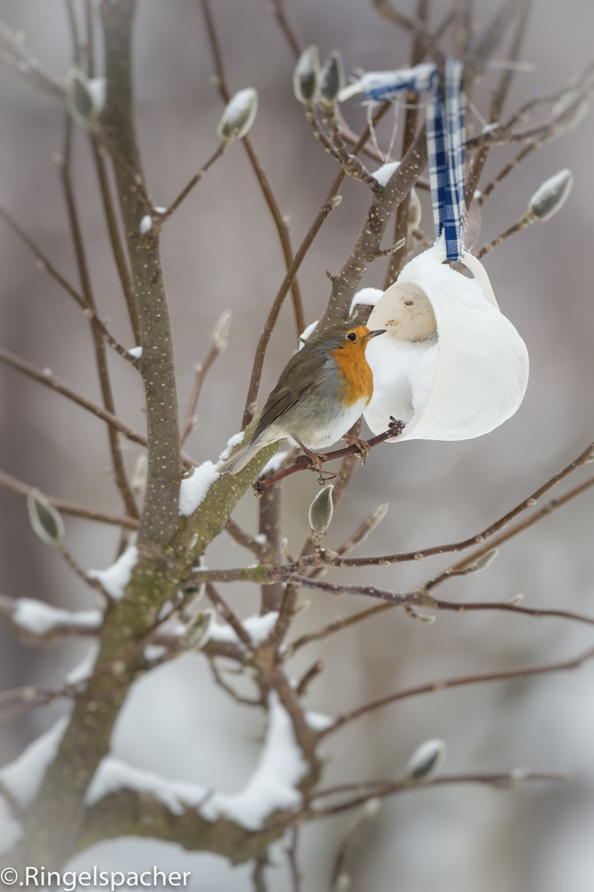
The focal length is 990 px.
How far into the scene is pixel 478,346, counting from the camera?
approximately 56.8 cm
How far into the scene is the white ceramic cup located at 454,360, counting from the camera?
approximately 56.0 cm
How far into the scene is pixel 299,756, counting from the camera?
approximately 91.8 cm
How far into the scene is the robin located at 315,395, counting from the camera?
approximately 61.9 cm
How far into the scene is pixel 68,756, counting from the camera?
approximately 74.3 cm
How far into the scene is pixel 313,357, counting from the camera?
approximately 62.9 cm
